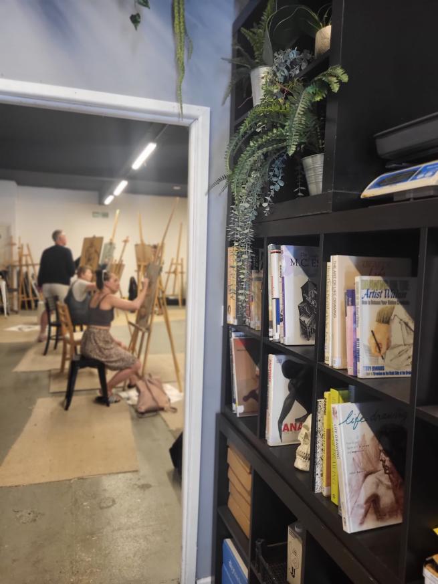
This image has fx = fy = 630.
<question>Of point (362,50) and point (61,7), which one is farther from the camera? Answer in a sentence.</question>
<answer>Of the pair point (61,7) and point (362,50), the one farther out is point (61,7).</answer>
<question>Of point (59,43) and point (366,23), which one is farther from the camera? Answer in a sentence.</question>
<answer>Of the pair point (366,23) and point (59,43), the one farther out is point (59,43).</answer>
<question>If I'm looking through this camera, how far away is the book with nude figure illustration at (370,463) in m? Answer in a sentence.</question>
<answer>Relative to the camera, the book with nude figure illustration at (370,463) sits at a depth of 1.54 metres.</answer>
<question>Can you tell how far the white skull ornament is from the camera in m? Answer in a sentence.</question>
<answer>The camera is separated from the white skull ornament by 1.76 metres.</answer>
